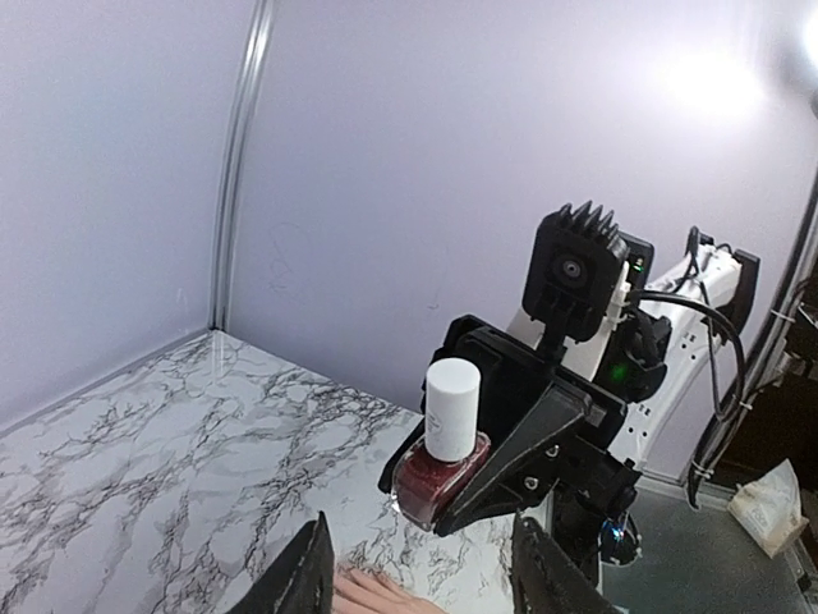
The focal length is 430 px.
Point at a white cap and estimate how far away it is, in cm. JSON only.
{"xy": [453, 377], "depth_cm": 12.4}
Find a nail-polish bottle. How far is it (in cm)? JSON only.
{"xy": [444, 459], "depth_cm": 13.7}
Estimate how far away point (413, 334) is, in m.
0.76
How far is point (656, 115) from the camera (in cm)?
53.5
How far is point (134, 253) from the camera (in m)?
0.61
